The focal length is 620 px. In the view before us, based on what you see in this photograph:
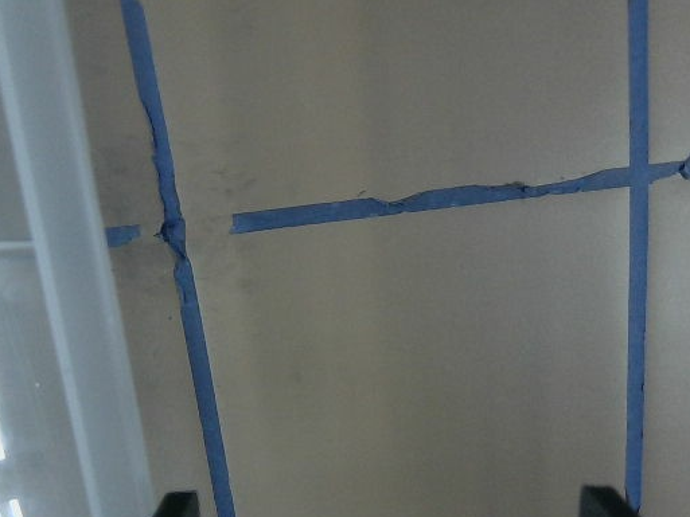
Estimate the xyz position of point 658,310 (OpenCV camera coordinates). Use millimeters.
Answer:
(173, 29, 342)

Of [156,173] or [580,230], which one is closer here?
[156,173]

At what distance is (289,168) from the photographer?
1.022ft

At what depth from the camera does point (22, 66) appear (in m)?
0.293

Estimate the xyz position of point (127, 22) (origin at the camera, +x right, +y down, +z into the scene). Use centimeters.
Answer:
(-10.1, -11.0, 29.1)

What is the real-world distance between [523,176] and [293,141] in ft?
0.389

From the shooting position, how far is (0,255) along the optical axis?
31.2cm

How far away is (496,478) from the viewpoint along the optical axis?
0.361 m

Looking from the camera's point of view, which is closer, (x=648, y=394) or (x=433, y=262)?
(x=433, y=262)

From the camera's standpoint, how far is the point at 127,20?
29.1 centimetres

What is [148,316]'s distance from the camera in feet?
1.066

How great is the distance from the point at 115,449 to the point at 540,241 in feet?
0.845

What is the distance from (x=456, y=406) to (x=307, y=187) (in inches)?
5.86

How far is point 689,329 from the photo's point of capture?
13.62 inches

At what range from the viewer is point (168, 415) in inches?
13.33

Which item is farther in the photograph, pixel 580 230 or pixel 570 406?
pixel 570 406

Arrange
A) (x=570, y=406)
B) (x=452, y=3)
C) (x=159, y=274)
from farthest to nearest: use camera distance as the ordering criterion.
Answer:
(x=570, y=406) > (x=159, y=274) > (x=452, y=3)

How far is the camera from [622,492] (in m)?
0.369

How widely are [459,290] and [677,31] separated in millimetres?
166

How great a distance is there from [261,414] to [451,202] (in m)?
0.155

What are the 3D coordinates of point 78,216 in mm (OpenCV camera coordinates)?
(-133, -21, 310)

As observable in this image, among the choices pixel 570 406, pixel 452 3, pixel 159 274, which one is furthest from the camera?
pixel 570 406

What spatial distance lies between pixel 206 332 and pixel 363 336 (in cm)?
8.4
